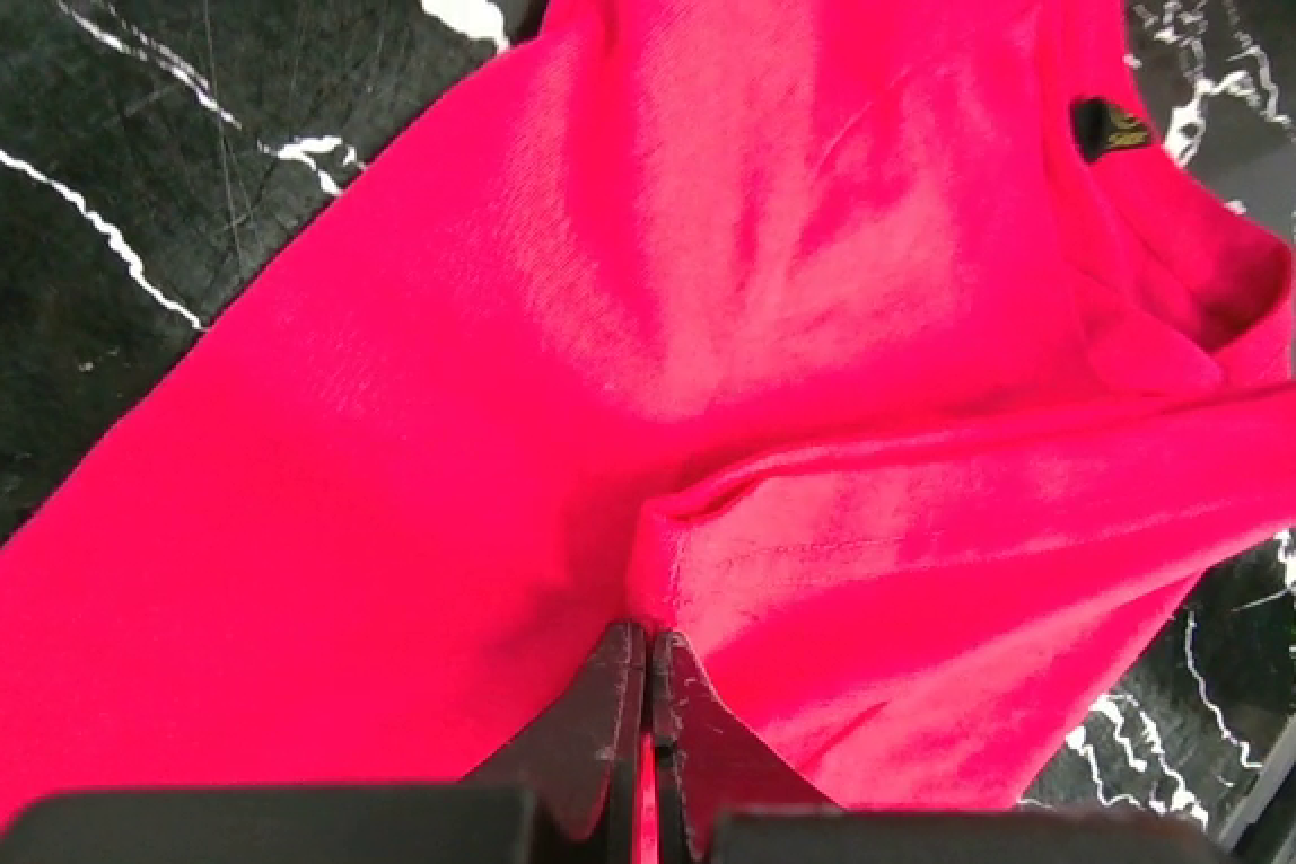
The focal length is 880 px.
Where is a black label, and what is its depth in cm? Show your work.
Location: (1107, 127)
Opposite edges: (1076, 133), (1136, 115)
Size in pixels = sqrt((1136 - 1076)**2 + (133 - 115)**2) = 63 px
Physical size ~ 1.5 cm
Depth = focal length * physical size / size in pixels = 880 * 1.5 / 63 = 21.0 cm
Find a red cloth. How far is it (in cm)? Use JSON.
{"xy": [746, 328], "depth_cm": 17.0}
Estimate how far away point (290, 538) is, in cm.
14.5
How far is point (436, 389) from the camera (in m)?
0.149
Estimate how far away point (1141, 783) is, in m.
0.286
